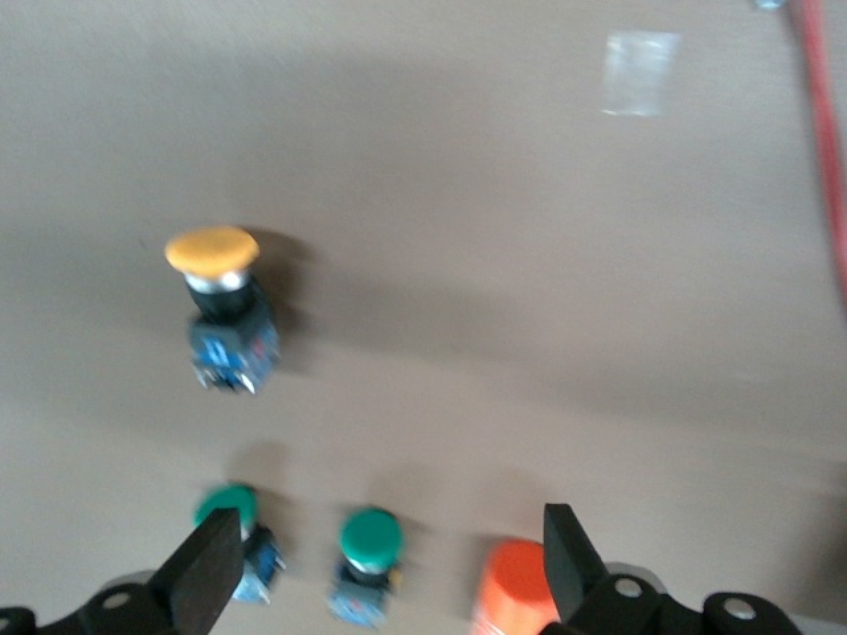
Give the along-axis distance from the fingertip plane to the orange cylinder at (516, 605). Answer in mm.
111 millimetres
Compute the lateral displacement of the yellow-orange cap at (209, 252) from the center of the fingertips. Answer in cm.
left 9 centimetres
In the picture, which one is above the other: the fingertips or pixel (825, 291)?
pixel (825, 291)
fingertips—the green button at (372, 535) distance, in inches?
6 inches
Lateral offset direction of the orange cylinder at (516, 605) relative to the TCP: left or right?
right
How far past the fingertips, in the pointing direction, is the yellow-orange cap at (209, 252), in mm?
77 millimetres
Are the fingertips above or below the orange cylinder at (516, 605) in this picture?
above
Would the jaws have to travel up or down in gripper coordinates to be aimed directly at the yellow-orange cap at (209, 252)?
up
